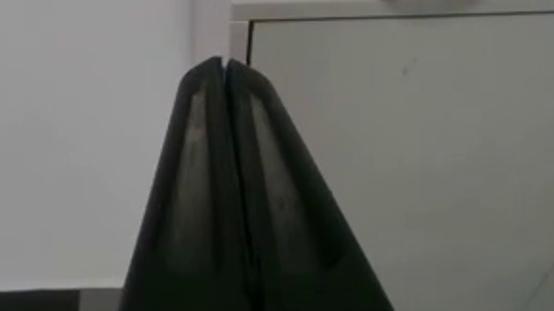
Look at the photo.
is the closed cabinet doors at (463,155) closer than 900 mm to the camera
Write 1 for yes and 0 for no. 1
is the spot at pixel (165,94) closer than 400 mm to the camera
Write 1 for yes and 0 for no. 0
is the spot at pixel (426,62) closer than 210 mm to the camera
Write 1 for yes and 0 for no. 0
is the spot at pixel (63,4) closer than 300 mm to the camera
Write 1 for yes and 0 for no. 0
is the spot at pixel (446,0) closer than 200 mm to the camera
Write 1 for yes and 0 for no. 0
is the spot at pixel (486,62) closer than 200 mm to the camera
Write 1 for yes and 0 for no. 0
